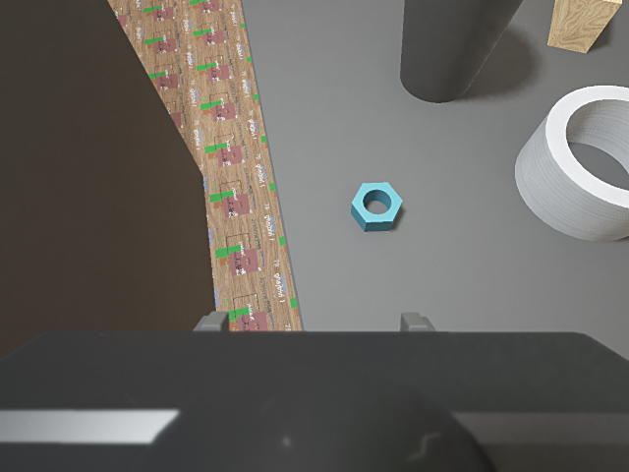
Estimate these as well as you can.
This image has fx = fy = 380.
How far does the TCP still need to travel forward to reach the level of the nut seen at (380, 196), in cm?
approximately 14.0 cm
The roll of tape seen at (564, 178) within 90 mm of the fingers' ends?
no
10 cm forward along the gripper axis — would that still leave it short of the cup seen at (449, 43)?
yes
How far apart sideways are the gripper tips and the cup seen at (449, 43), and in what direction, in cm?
9.6 cm right
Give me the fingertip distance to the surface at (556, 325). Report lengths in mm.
approximately 188 mm
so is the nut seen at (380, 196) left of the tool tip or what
no
